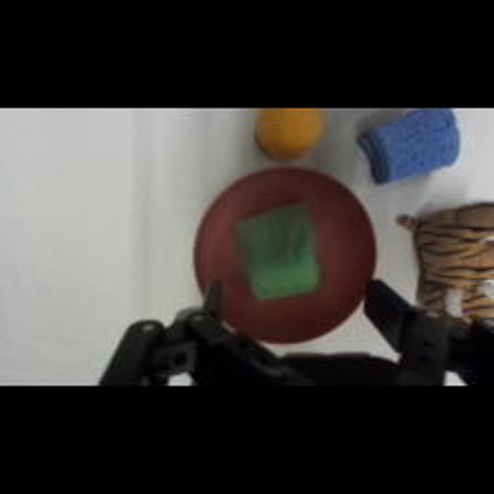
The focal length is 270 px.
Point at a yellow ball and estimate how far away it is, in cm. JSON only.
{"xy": [285, 133], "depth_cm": 24.2}
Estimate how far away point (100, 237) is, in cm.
31.8
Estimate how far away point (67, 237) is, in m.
0.319
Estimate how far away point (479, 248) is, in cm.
25.4
